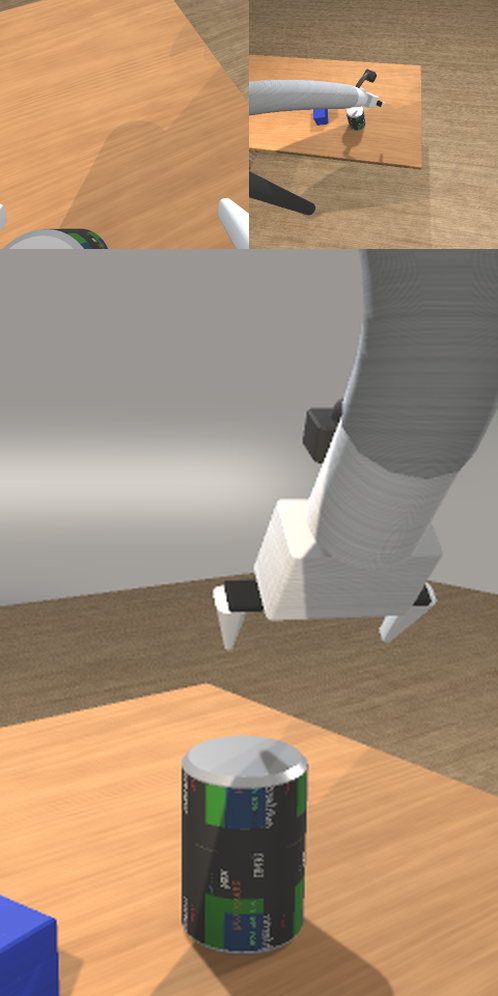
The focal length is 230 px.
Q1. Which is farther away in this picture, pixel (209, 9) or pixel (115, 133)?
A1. Pixel (209, 9)

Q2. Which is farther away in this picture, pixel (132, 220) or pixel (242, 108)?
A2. Pixel (242, 108)

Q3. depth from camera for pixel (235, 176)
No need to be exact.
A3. 27 cm

